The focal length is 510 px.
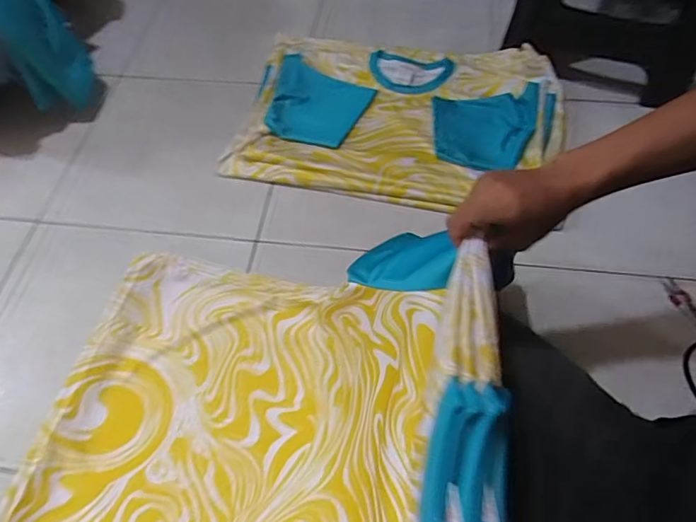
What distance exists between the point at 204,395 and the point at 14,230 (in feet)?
1.506

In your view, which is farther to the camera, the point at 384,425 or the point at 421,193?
the point at 421,193

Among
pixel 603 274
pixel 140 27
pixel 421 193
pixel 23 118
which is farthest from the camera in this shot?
pixel 140 27

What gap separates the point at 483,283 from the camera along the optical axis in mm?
441

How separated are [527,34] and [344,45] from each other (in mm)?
363

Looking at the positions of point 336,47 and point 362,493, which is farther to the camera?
point 336,47

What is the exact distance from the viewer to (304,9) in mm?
1236

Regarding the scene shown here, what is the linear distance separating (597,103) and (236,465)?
2.813ft

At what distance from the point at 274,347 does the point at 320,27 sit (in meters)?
0.883

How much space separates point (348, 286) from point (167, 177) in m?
0.497

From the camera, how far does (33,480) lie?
25.58 inches

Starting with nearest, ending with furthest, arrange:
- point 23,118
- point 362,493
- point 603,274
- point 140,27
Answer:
point 362,493 → point 603,274 → point 23,118 → point 140,27

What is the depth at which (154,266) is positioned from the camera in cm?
80.6

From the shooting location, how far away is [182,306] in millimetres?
795

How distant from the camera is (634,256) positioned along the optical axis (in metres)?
0.772

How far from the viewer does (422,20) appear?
123.4cm

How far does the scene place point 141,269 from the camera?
2.605ft

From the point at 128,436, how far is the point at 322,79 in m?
0.721

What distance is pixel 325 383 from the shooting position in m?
0.687

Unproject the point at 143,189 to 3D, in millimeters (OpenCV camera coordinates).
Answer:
(-378, -132, 939)

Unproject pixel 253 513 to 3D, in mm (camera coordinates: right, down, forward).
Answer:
(-118, 315, 636)

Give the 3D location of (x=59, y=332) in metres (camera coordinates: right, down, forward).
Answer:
(-0.457, 0.114, 0.808)
